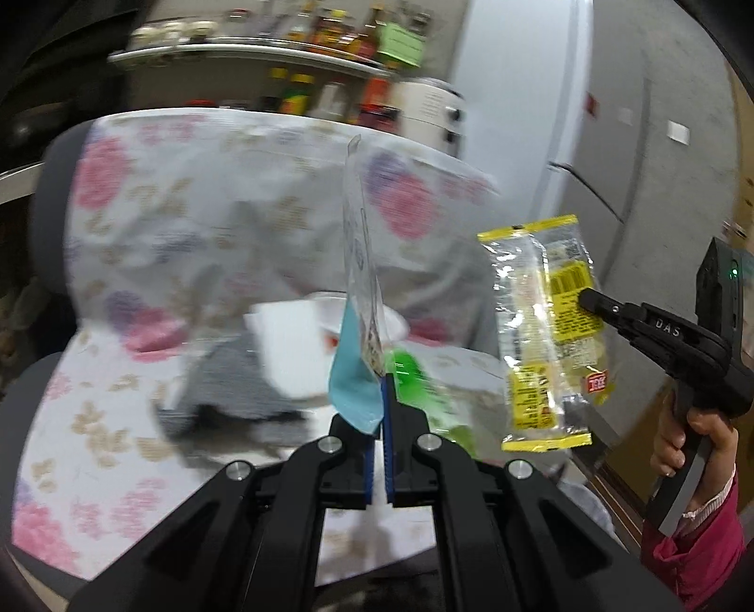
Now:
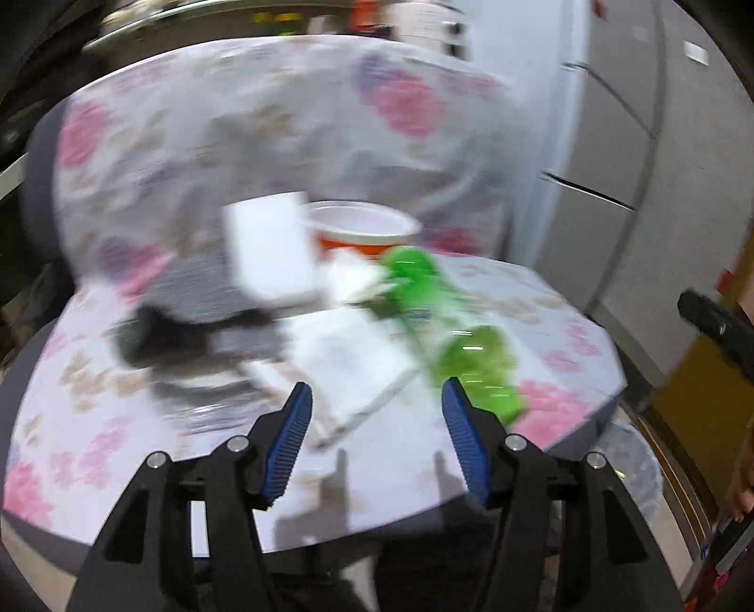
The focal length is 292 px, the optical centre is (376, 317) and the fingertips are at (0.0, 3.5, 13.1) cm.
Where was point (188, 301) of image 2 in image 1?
[235, 397]
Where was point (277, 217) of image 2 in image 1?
[301, 325]
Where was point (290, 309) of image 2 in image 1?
[305, 401]
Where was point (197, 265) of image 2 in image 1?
[234, 361]
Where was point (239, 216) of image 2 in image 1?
[269, 320]
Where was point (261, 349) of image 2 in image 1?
[296, 440]
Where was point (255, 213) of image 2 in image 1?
[283, 319]
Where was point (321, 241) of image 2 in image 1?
[330, 342]
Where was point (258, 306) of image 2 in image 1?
[293, 407]
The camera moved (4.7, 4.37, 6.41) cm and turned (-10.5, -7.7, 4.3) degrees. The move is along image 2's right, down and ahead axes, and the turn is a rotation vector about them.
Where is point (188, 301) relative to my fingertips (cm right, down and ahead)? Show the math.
In image 1: (235, 397)
Lens distortion: too large to triangulate
Estimated depth ≈ 17.2 cm
Right of the camera ≈ -13.1 cm
Down from the camera ≈ -1.1 cm
From the fingertips = (right, down, depth) - fingertips = (-13.1, -1.1, 17.2) - (0.0, 3.5, 13.1) = (-13.1, -4.6, 4.1) cm
Between the fingers? no
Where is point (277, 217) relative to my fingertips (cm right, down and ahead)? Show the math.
In image 1: (301, 325)
Lens distortion: too large to triangulate
Estimated depth ≈ 23.1 cm
Right of the camera ≈ -8.6 cm
Down from the camera ≈ -8.7 cm
From the fingertips = (right, down, depth) - fingertips = (-8.6, -8.7, 23.1) - (0.0, 3.5, 13.1) = (-8.6, -12.2, 10.0) cm
Between the fingers? no
